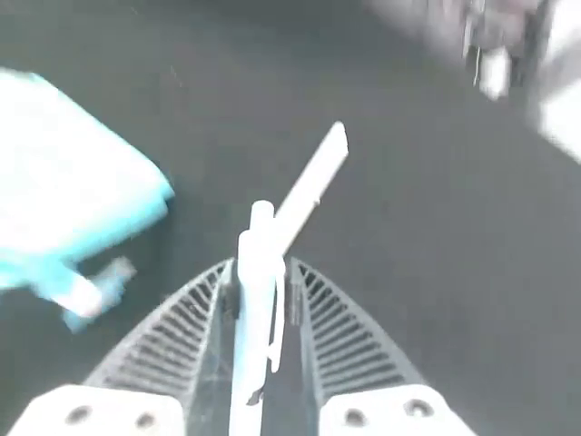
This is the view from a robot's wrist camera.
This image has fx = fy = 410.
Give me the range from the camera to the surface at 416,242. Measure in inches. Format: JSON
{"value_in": 15.2}
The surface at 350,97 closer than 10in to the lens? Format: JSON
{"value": false}
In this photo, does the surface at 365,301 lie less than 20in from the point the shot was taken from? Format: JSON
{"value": true}
